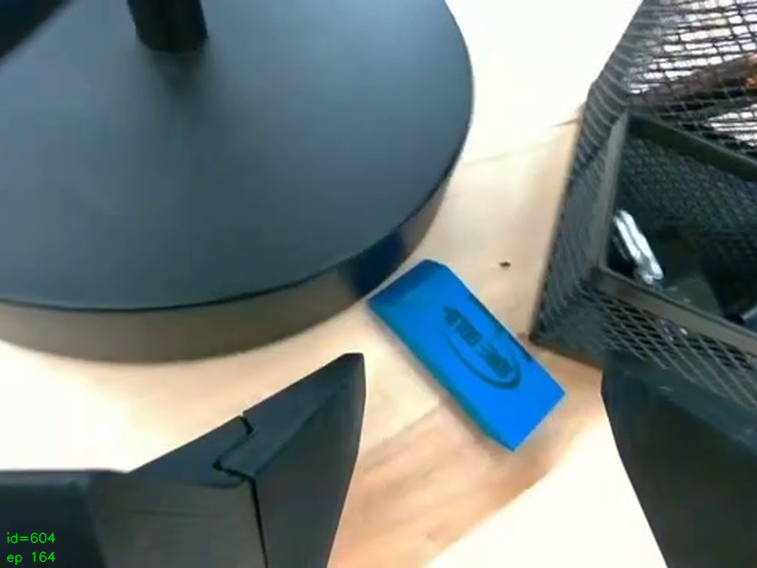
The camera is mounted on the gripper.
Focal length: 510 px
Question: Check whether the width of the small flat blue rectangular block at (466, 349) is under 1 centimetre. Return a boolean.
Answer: False

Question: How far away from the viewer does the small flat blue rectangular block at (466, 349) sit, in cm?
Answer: 12.0

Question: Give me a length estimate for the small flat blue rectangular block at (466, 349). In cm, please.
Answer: 4.8

